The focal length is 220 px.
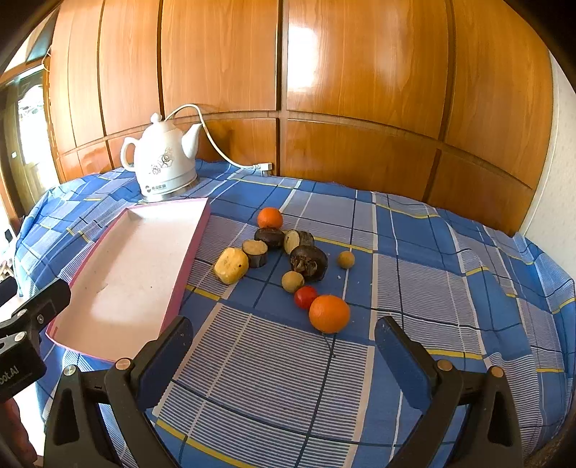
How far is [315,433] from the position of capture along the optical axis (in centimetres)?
13.8

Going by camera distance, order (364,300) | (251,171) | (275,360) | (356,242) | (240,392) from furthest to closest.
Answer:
(251,171) > (356,242) > (364,300) > (275,360) > (240,392)

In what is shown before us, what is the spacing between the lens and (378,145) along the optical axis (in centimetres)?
43.8

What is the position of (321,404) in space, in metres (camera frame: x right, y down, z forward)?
(0.034, 0.136, 0.160)

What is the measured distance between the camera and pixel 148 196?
0.439m

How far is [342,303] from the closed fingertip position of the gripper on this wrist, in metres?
0.100

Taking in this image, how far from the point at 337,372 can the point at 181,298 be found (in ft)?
0.624

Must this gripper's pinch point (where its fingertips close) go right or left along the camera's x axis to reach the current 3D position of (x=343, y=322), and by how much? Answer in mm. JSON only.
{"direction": "right", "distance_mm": 58}

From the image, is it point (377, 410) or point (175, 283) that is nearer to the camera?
point (377, 410)

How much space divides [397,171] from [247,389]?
52.7cm

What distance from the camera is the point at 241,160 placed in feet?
1.838

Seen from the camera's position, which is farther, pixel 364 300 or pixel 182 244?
pixel 182 244

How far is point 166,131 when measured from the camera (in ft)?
1.262

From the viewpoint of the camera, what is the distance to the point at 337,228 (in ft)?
1.214

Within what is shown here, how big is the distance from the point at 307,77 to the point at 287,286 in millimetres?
448

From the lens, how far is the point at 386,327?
93mm

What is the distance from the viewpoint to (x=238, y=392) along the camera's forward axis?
16.7 centimetres

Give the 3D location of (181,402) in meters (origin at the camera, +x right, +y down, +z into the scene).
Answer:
(-0.093, 0.138, 0.151)

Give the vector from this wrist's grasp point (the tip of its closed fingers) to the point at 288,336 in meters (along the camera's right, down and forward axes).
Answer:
(0.004, 0.052, 0.089)

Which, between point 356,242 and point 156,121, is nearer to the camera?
point 356,242

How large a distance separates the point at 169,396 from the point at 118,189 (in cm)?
57.5

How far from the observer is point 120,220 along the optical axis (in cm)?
34.2

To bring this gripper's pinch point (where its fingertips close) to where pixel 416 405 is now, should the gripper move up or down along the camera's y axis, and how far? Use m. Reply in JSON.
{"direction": "down", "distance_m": 0.022}

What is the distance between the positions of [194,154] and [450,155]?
607 millimetres

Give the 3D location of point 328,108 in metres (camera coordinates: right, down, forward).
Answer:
(0.102, -0.321, 0.417)

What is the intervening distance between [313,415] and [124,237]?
40.4 cm

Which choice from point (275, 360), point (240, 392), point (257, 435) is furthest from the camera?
point (275, 360)
